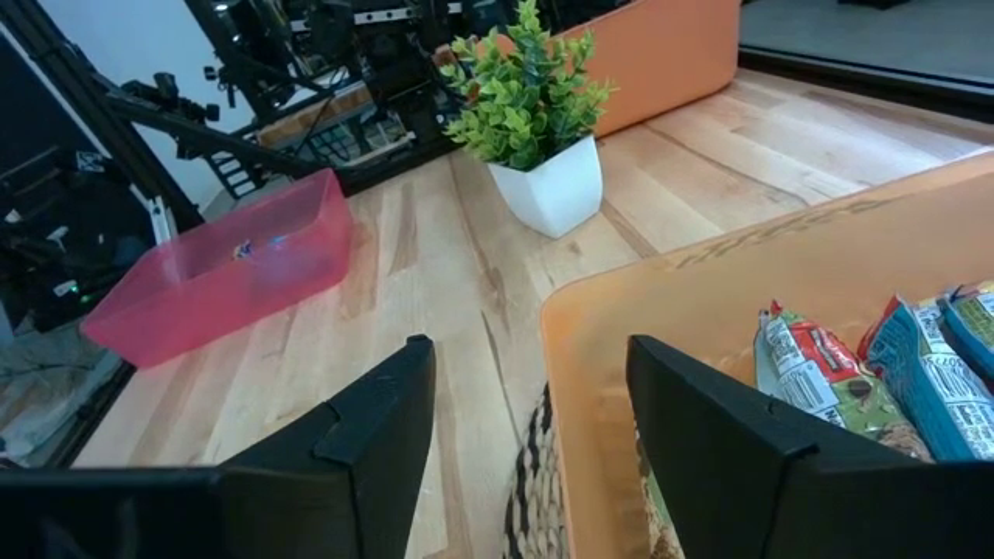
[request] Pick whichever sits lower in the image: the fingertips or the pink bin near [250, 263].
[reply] In the image, the fingertips appear lower than the pink bin near [250, 263].
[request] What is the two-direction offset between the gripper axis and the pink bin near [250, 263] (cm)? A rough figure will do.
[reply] You'd move 24 cm left and 10 cm down.
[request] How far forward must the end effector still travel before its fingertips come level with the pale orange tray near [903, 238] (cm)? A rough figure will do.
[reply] Looks like 11 cm.
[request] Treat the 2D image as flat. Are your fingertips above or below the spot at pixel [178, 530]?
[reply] The fingertips appear above the spot at pixel [178, 530] in the 2D image.
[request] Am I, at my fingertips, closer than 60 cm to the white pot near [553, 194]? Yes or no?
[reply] yes
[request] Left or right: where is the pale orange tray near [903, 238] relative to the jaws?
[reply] Right, I think.
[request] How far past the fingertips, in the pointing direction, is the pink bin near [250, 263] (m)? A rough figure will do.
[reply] 0.35 m ahead.
